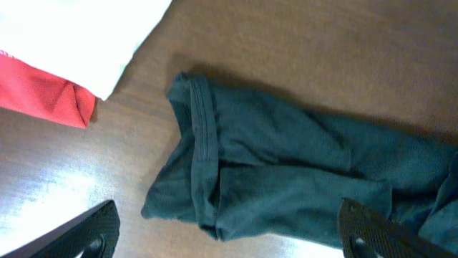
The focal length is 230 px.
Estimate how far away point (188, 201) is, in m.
0.278
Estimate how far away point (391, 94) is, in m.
0.279
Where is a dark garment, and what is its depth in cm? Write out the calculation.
Position in the image: (268, 163)
Endpoints: (296, 236), (328, 115)
Size in the image = sqrt((328 - 296)^2 + (236 - 115)^2) = 125 px
True size ≈ 15.1 cm
Distance from the camera = focal length * true size / size in the image = 230 * 15.1 / 125 = 27.8 cm
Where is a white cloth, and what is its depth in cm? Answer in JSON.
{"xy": [76, 38], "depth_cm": 21.5}
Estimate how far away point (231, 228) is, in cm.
27.0
